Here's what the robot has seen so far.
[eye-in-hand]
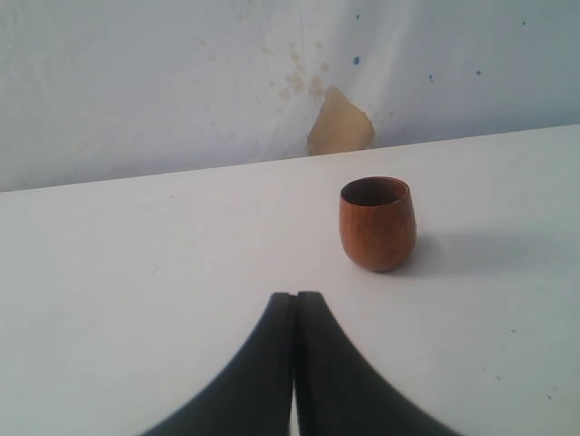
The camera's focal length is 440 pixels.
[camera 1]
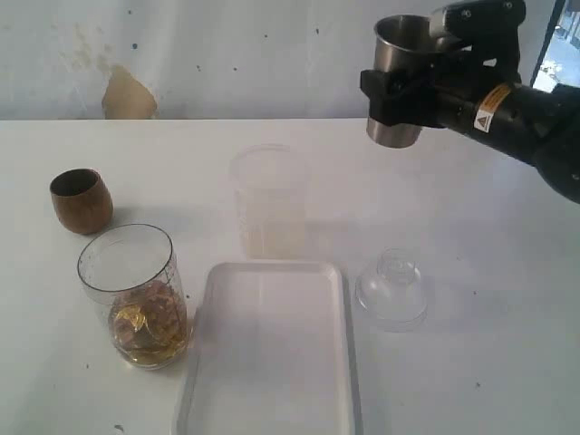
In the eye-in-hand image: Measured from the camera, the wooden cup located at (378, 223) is 40 centimetres away.
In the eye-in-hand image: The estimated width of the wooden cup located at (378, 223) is 7 centimetres.
